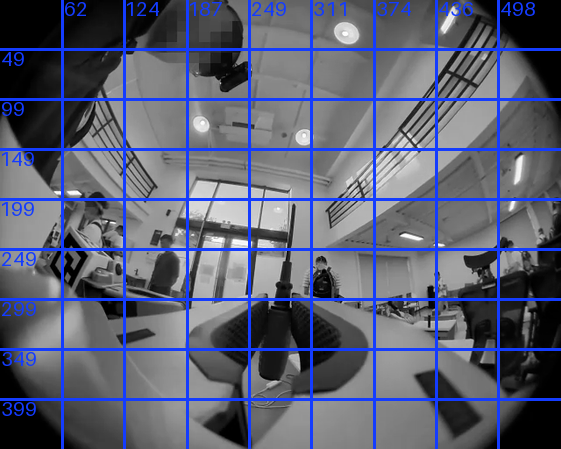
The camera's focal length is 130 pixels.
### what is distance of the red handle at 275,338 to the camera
0.09 m

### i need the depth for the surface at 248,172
4.50 m

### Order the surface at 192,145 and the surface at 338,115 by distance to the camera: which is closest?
The surface at 338,115

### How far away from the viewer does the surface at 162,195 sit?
3.50 m

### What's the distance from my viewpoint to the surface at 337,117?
3.47 m

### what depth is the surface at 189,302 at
2.79 m

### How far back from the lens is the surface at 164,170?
3.79 m

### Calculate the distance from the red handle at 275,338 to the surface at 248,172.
4.99 m

